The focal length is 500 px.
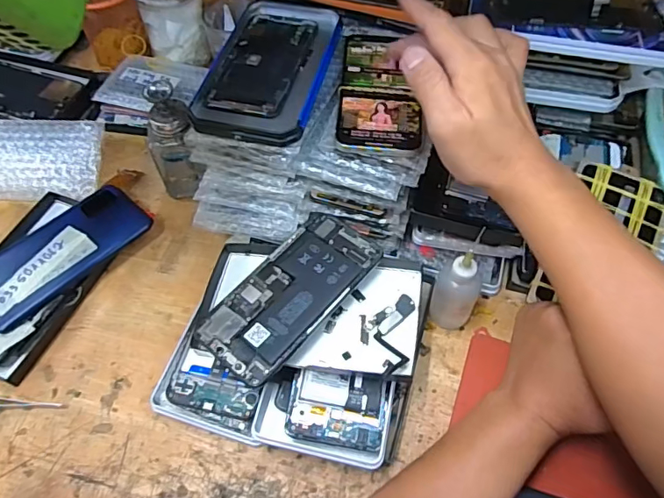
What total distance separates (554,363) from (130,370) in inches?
13.41

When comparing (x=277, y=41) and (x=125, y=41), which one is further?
(x=125, y=41)

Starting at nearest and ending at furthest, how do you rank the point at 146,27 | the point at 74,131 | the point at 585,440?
the point at 585,440
the point at 74,131
the point at 146,27

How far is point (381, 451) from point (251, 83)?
1.037 ft

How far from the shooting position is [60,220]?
482 mm

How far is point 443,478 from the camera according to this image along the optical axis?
338 mm

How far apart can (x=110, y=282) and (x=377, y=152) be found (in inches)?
11.15

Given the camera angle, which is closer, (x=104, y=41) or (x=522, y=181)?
(x=522, y=181)

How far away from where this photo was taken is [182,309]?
46.4 centimetres

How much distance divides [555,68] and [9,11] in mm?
472

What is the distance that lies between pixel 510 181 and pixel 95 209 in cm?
38.7

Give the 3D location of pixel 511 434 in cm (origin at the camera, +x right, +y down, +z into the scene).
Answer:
(12.6, 13.0, 35.2)

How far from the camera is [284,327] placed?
1.282ft

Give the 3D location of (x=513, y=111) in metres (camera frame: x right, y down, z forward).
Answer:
(0.122, -0.092, 0.337)

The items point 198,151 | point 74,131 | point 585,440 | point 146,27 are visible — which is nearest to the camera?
point 585,440

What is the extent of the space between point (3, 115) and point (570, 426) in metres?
0.64

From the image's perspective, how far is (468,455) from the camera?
1.140ft

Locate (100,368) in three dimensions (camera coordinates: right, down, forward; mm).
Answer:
(-200, 103, 430)

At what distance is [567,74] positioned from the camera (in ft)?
1.65

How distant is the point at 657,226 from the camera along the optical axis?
0.45 metres

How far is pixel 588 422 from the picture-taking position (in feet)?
1.14

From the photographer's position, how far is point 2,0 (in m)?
0.23

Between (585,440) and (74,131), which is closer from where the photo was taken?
(585,440)
